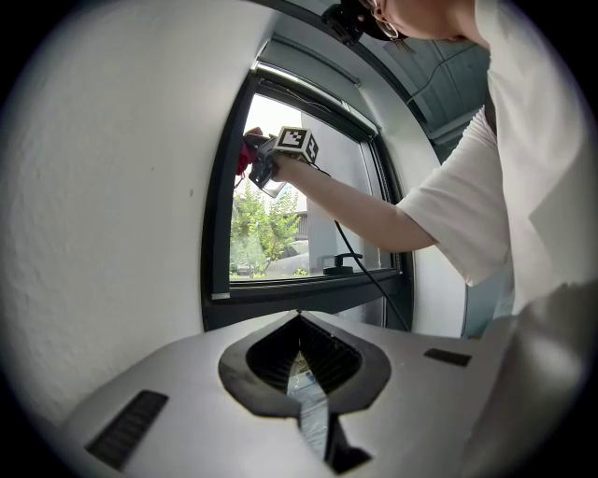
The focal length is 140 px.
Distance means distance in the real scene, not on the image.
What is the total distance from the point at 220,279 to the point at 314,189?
241 millimetres

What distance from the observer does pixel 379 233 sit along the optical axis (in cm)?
24.7

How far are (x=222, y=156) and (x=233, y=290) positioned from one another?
273 mm

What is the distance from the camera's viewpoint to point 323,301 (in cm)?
33.5

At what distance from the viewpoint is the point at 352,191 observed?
0.254 meters

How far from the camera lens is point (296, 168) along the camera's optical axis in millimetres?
268

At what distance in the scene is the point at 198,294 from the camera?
0.166 metres

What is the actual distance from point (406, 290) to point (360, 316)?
294 mm

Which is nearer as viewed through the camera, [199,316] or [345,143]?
[199,316]

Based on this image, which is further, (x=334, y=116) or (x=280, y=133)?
(x=334, y=116)

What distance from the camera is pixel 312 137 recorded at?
259mm

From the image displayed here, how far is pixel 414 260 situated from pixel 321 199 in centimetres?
56.6

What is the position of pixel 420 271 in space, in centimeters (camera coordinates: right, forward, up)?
(54.3, 49.9, -13.2)

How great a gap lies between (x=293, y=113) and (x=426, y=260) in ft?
2.883

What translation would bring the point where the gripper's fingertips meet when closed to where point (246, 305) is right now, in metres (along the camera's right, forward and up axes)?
(-0.106, 0.139, -0.071)

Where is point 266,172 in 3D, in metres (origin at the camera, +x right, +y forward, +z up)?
(-0.067, 0.289, 0.153)

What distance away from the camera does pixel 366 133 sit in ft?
2.067

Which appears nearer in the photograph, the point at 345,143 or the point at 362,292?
the point at 362,292

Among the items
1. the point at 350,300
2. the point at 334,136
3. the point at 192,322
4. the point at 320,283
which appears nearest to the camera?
the point at 192,322

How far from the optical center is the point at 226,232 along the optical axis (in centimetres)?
24.2

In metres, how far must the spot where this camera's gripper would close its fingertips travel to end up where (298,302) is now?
0.210

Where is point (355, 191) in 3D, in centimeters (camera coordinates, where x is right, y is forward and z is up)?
(11.4, 25.5, 9.7)

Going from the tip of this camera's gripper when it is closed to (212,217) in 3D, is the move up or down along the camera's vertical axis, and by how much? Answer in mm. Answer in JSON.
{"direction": "up", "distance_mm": 98}

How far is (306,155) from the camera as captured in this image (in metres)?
0.259

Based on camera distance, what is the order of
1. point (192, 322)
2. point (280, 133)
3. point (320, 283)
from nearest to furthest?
point (192, 322), point (280, 133), point (320, 283)

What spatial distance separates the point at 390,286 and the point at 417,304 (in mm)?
188

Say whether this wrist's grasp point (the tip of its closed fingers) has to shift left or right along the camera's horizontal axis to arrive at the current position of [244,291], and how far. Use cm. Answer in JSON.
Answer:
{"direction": "left", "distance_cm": 10.4}
